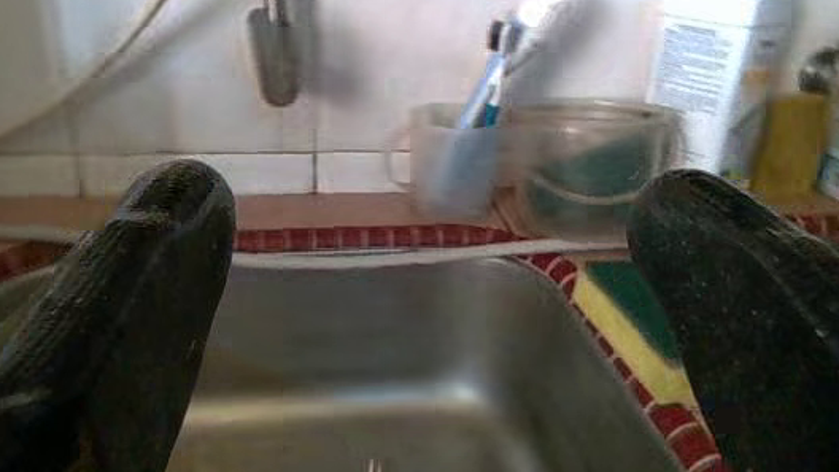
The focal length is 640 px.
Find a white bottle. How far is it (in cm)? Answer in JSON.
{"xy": [725, 10], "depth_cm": 43.7}
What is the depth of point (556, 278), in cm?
43.3
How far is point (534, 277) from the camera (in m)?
0.45
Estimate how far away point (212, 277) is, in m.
0.09
